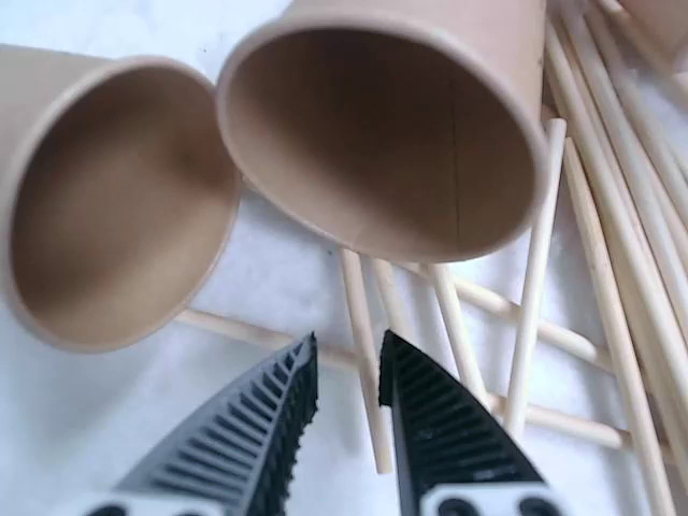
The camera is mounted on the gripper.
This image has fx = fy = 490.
- viewer distance to the point at 291,232 (metres): 0.143
- the point at 235,33 depth (from camera) (metres): 0.160
- the point at 438,485 camera depth (metres): 0.083
